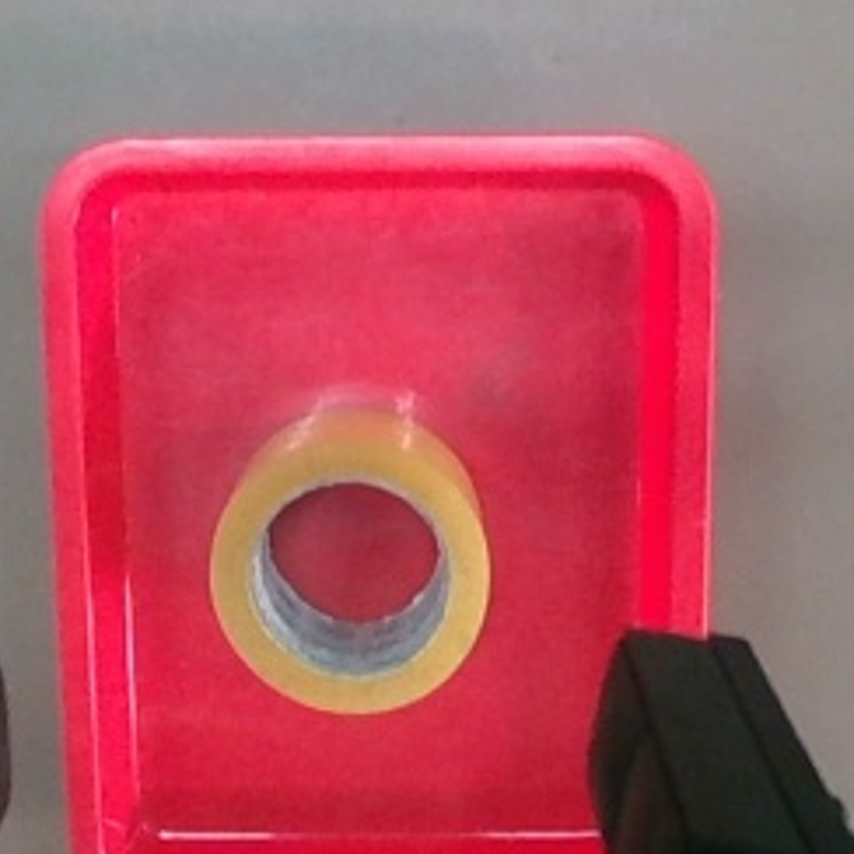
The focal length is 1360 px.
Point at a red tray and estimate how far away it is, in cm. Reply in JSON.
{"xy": [502, 288], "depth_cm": 55.8}
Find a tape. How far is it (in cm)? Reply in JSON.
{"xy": [330, 663], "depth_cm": 54.0}
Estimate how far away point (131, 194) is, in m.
0.553
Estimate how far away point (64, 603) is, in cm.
55.5
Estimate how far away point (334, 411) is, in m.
0.563
